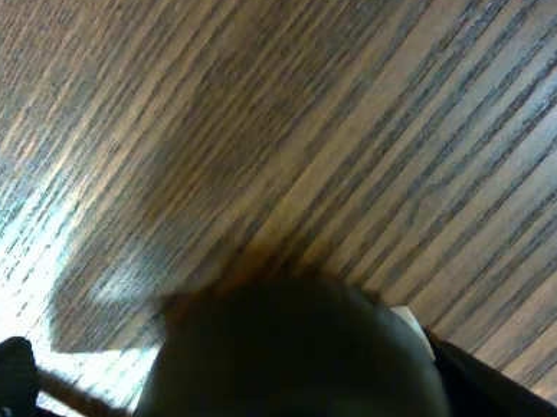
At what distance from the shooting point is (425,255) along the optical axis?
94 mm

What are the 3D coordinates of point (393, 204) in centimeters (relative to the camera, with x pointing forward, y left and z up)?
(9.0, -2.1, 0.1)

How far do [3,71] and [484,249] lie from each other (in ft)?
0.316

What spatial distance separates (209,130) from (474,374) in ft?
0.201

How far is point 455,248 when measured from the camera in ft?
0.307

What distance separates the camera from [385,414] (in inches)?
2.58

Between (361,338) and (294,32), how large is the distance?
0.169ft

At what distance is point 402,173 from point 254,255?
0.032 metres

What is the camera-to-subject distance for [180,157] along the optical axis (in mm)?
86

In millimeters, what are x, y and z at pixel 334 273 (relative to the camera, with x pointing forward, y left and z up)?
(94, -11, -13)

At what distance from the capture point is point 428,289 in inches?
3.79

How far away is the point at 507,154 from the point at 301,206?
38mm

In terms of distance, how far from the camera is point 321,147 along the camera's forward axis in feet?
0.282

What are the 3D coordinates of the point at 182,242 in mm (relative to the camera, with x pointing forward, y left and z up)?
(91, 19, -7)

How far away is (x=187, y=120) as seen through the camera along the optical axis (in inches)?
3.28

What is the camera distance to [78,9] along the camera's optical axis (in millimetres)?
77

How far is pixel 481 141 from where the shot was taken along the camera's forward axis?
0.284 ft

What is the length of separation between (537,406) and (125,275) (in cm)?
7.3
